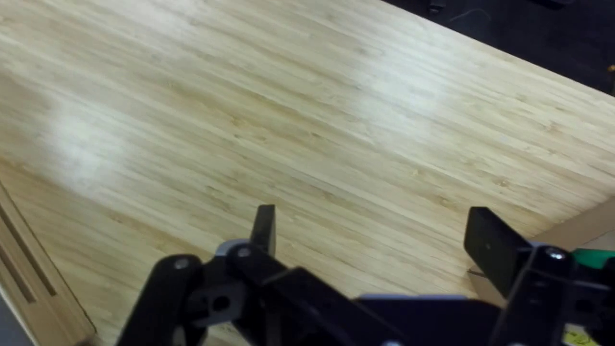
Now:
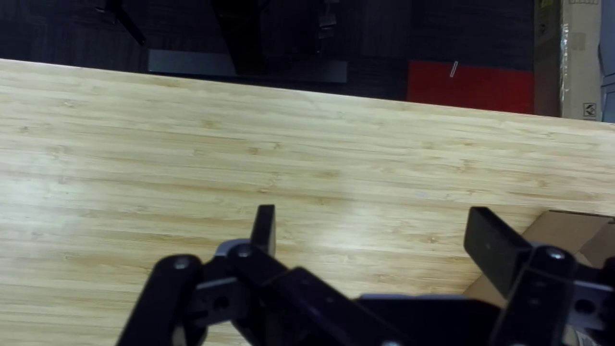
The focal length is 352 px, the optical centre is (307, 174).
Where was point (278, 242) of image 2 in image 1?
[359, 136]
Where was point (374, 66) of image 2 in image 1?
hidden
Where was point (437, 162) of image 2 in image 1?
[526, 115]
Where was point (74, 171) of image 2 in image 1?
[208, 20]
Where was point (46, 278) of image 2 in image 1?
[151, 97]
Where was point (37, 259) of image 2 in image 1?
[151, 79]
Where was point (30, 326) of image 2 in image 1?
[123, 133]
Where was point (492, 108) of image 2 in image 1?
hidden
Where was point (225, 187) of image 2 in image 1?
[327, 73]
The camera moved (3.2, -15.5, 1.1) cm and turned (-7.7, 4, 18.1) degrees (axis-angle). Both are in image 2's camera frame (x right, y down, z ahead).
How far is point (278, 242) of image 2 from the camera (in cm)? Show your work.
In image 1: (359, 136)
Lens distortion: small
With the camera's turn undone = (359, 136) rotated by (7.7, -4, -18.1) degrees = (313, 77)
Shift in y = 77 - 242 = -165 px
Pixels from centre = 77 - 174 = -97 px
Depth = (focal length * move down - pixels from centre * move ahead) / shift = (352 * (-15.5) - (-97) * 1.1) / (-165) = (-5456 - (-106.7)) / (-165) = -5349.3 / (-165) = 32.4 cm
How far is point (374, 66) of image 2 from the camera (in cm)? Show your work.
In image 1: hidden, so can't triangulate
Depth by eye: about 122.0 cm
